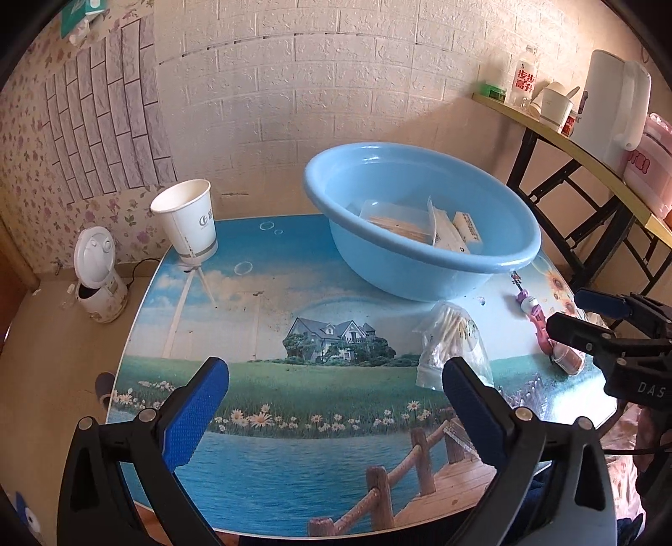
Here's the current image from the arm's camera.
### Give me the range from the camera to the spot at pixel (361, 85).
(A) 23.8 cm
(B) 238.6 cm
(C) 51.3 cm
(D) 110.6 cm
C

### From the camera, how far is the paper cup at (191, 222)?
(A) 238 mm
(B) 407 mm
A

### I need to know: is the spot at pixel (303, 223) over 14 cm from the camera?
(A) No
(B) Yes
B

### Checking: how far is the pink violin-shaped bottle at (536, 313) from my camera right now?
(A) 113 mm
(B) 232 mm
B

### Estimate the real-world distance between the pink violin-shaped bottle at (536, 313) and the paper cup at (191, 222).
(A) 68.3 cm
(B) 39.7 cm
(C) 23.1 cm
B

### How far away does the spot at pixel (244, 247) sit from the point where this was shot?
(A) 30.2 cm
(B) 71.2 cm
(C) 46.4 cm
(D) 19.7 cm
A

